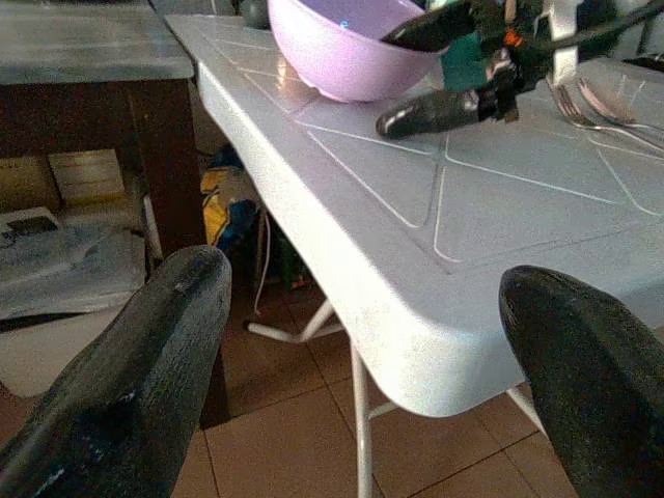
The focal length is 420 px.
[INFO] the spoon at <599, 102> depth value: 14.9 in
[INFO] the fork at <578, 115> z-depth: 14.4 in
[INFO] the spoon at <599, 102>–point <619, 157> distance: 4.3 in
